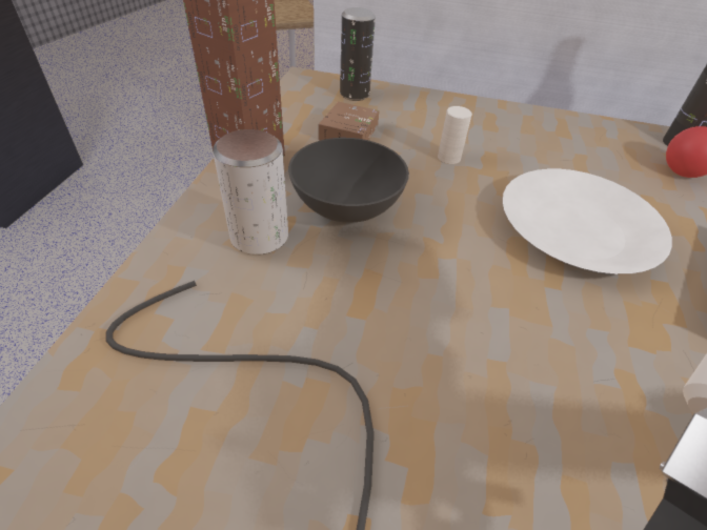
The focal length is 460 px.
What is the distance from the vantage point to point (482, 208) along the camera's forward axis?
59.2cm

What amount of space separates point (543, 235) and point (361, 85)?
1.329ft

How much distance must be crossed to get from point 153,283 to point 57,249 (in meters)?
1.150

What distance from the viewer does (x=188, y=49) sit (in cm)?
251.0

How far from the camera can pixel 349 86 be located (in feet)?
2.522

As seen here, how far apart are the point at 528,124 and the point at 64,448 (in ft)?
2.488

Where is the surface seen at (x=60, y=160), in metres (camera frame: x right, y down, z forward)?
(-1.008, -0.362, 1.598)

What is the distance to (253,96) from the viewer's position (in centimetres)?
55.2

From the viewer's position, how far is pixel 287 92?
80.0 centimetres

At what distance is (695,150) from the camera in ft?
2.043

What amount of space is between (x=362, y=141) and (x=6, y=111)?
1.325m

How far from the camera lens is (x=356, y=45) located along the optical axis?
720 mm

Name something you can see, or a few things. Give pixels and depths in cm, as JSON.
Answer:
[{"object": "bowl", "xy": [348, 178], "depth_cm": 60.8}, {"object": "plate", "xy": [587, 221], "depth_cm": 57.8}, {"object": "ball", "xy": [697, 151], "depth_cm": 62.2}]

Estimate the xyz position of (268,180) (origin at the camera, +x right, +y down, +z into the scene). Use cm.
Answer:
(-8.2, -8.3, 44.7)

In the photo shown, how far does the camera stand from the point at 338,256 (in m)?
0.518

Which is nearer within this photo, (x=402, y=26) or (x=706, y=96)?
(x=706, y=96)

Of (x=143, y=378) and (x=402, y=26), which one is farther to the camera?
(x=402, y=26)
